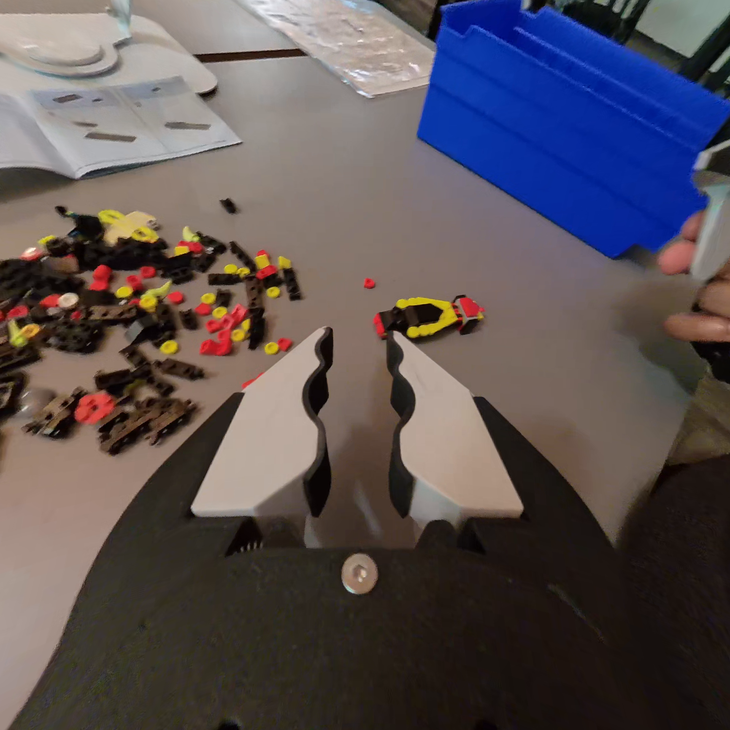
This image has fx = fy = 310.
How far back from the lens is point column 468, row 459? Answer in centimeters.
7.5 cm, roughly.
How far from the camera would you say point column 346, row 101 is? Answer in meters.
0.370 m from the camera.
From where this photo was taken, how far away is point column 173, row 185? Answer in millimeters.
246 mm or so.
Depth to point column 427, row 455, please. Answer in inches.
3.0 in, roughly.
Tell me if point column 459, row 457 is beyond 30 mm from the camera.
yes
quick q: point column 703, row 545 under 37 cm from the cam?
yes
